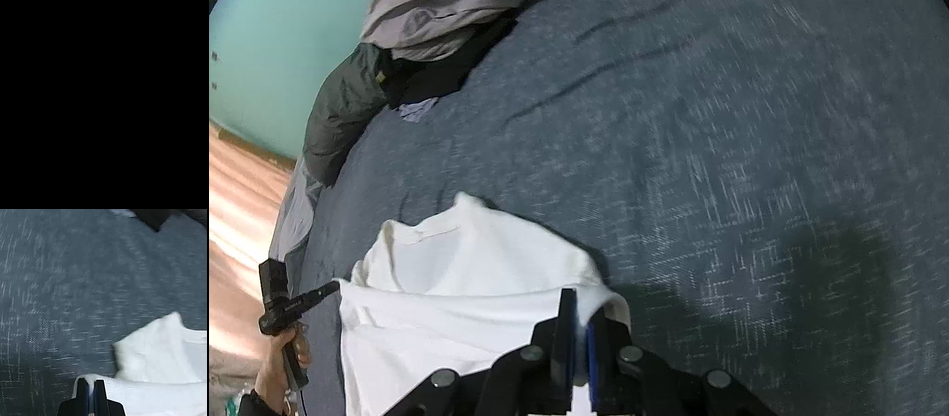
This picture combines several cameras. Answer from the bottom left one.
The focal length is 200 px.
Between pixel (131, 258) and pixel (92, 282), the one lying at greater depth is pixel (131, 258).
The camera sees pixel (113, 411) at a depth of 9 cm.
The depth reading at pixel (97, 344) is 19 cm.
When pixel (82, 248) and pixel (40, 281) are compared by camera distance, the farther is pixel (82, 248).
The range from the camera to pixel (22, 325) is 16 cm.
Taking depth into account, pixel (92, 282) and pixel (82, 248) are 5 cm apart.
